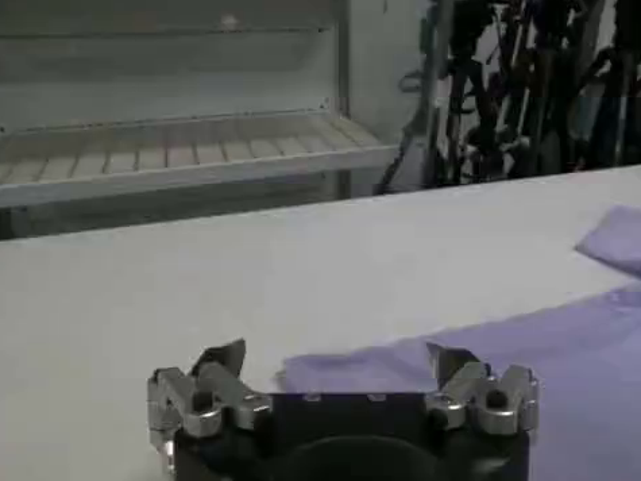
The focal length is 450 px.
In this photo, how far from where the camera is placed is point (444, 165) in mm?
1168

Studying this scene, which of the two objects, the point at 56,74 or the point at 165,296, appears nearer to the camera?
the point at 165,296

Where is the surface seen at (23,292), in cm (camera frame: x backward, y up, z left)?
(-38.0, -4.5, 26.0)

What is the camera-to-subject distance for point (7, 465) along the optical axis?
0.237 meters

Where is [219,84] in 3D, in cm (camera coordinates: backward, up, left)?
(-114.7, 40.4, 26.3)

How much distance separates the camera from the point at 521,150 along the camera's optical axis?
4.077ft

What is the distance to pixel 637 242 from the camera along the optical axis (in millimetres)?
470

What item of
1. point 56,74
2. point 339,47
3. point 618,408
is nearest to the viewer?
point 618,408

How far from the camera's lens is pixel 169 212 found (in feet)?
3.957

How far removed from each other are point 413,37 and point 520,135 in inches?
15.77

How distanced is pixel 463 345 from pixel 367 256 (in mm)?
141

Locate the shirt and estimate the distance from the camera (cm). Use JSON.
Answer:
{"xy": [633, 341], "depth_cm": 33.4}

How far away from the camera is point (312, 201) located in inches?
52.32

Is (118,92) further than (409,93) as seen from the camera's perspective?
No

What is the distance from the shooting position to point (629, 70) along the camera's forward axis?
1.250 metres

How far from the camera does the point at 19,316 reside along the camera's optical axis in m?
0.351

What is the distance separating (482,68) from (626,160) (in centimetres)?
55.9

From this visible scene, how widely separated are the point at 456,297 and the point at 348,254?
113 millimetres
